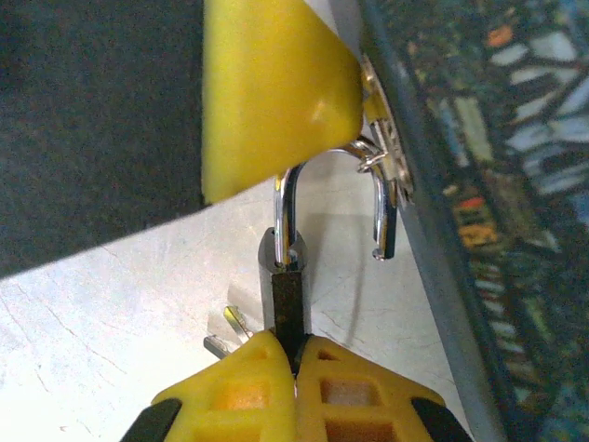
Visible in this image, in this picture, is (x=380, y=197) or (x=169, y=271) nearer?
(x=380, y=197)

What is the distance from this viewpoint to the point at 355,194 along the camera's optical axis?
12.0 cm

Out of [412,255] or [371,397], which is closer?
[371,397]

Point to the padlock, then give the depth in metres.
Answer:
(287, 289), 0.091 metres

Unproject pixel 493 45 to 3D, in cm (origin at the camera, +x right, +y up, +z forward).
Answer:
(2.3, 2.0, 4.2)

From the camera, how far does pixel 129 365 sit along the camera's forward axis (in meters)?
0.132

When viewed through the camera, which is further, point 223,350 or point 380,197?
point 223,350

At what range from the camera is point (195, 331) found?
0.127 metres

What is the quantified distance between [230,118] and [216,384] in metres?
0.050

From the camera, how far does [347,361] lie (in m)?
0.077

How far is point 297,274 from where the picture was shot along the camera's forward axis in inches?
3.58

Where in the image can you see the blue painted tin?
(480, 184)

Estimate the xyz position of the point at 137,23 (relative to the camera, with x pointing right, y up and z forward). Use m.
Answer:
(-0.018, 0.023, 0.041)

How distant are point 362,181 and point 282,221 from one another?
41 millimetres

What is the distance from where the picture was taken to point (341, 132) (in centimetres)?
5.9

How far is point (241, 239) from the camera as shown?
0.416 feet

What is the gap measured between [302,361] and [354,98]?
53 millimetres

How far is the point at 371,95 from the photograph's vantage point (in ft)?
0.200

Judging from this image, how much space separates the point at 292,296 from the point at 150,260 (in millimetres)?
68
